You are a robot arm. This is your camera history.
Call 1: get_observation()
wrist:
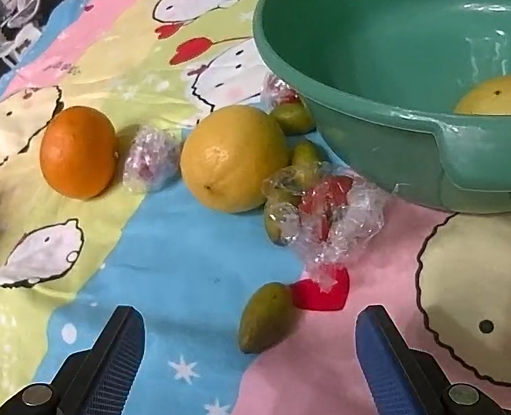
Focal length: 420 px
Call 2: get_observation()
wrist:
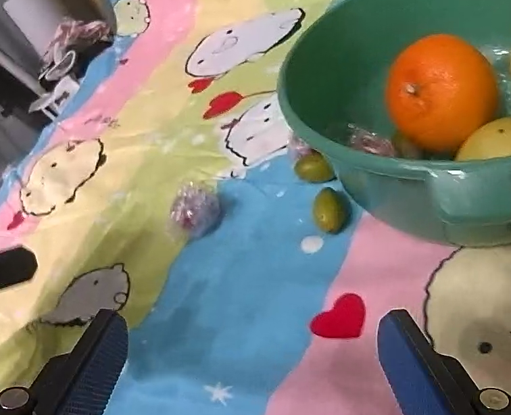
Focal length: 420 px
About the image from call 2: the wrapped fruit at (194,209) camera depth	27.0cm
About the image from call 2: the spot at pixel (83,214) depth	38.4cm
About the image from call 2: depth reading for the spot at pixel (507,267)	16.6cm
